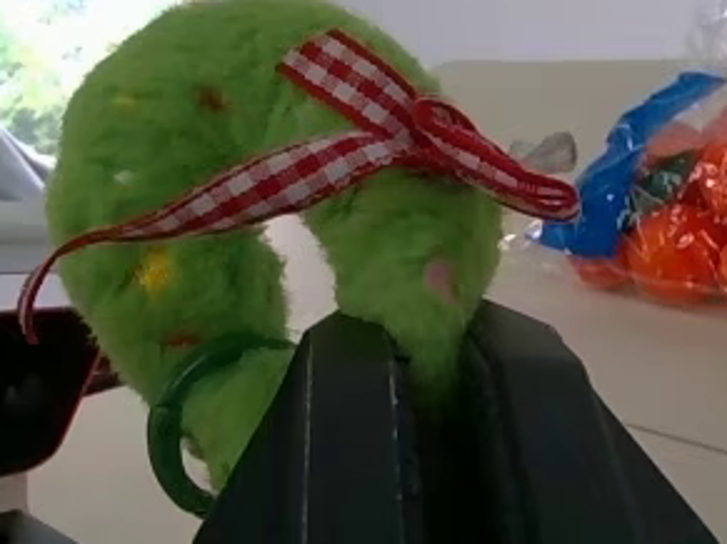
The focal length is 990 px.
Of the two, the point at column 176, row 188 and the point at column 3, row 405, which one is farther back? the point at column 3, row 405
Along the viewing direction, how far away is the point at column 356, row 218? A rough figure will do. approximately 4 inches
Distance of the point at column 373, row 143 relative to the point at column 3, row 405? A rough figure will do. approximately 4 inches
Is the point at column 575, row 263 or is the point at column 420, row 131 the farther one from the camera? the point at column 575, row 263
